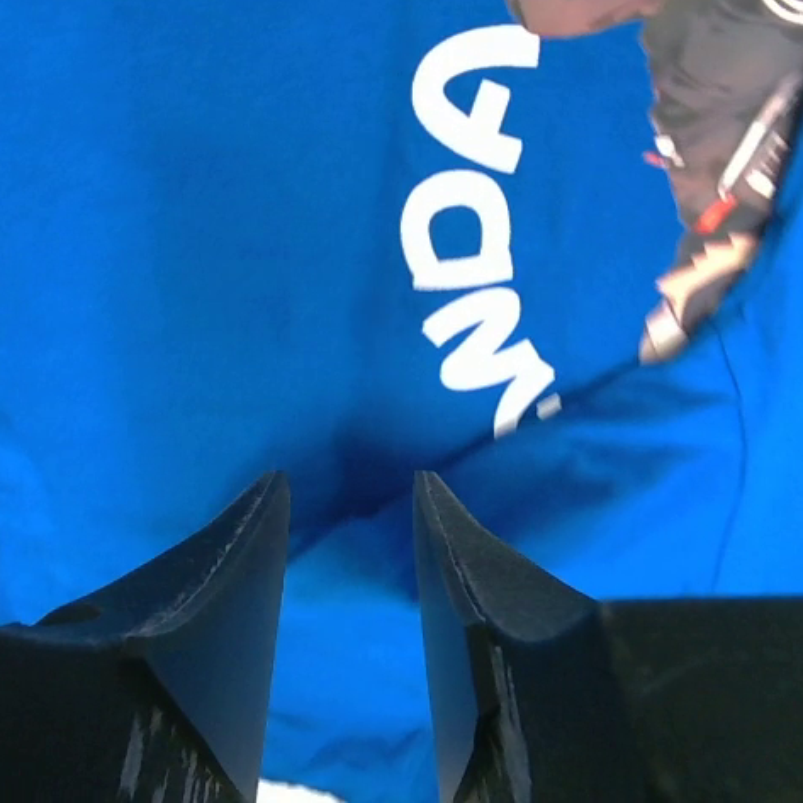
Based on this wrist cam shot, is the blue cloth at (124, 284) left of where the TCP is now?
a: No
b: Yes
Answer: b: Yes
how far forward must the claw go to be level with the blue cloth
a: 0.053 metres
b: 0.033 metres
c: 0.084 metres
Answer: a: 0.053 metres
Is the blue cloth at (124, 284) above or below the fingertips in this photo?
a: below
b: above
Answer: b: above
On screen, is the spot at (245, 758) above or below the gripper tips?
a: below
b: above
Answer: a: below
